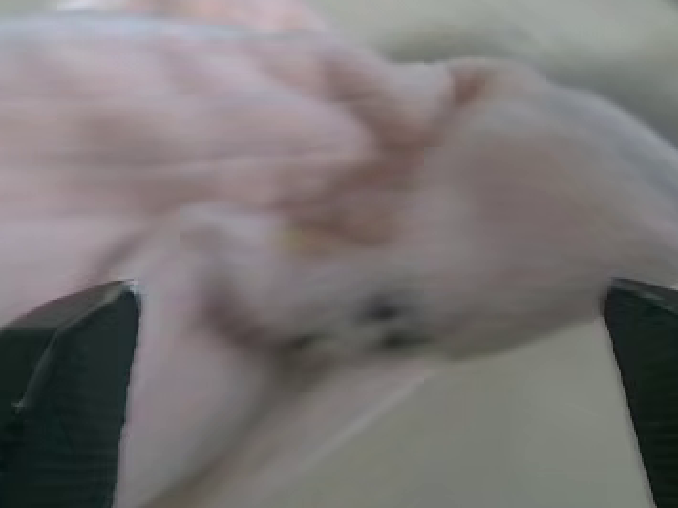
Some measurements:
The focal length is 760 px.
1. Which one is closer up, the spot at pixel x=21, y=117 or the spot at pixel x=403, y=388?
the spot at pixel x=21, y=117
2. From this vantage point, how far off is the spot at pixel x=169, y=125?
0.147 metres
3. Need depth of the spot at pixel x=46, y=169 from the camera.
0.138 metres
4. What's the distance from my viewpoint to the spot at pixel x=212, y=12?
0.199 metres
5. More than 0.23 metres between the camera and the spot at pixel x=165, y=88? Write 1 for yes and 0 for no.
0
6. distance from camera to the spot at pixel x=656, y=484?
0.093 metres
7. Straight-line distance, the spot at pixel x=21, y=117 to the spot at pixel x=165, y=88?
0.028 metres
